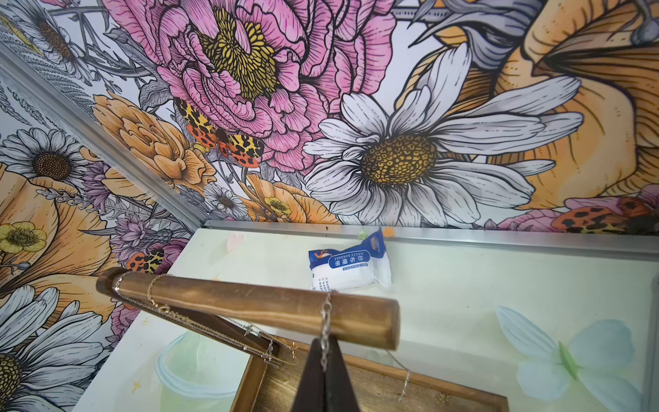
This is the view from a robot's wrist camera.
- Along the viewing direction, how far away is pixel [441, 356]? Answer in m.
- 0.274 m.
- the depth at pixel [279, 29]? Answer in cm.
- 23.7 cm.
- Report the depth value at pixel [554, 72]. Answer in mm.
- 190 mm.
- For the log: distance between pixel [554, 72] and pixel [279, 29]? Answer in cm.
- 24.9 cm.
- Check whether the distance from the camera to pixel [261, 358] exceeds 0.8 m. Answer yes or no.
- No.
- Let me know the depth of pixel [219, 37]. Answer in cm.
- 26.5 cm.
